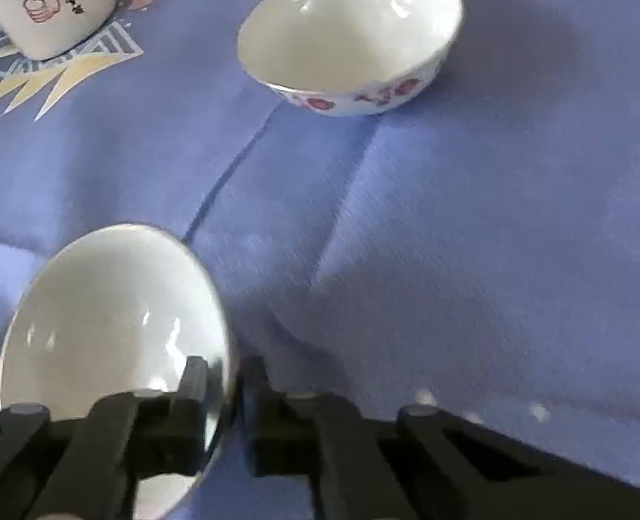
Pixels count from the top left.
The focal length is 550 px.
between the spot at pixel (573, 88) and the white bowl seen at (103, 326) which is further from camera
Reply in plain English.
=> Farther: the spot at pixel (573, 88)
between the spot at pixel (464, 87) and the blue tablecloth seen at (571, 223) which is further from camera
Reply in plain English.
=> Farther: the spot at pixel (464, 87)
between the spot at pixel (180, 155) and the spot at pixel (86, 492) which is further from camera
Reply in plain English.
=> Farther: the spot at pixel (180, 155)
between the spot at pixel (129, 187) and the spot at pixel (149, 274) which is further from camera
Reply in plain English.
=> Farther: the spot at pixel (129, 187)
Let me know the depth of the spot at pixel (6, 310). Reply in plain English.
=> 223 millimeters.
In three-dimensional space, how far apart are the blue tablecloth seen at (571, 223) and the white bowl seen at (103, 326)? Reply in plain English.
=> About 157 millimeters, straight-line.
